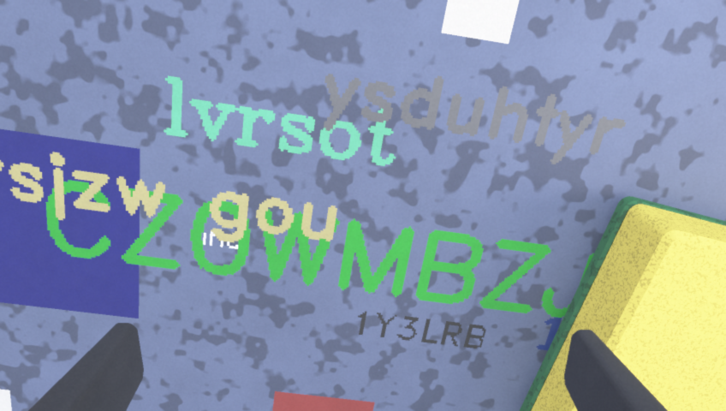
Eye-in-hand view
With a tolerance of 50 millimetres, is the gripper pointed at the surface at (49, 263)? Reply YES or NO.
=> NO
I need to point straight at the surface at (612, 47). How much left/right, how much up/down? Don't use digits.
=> Seventy-seven millimetres right, seventy-one millimetres up
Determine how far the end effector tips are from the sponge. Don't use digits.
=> Ninety millimetres
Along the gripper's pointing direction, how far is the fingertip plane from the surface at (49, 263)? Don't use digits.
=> Forty-nine millimetres
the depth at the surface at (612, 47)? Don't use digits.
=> One hundred sixty-two millimetres
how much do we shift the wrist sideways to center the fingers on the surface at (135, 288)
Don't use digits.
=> Seventy-seven millimetres left
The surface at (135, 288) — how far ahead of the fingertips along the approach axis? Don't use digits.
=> Forty-nine millimetres
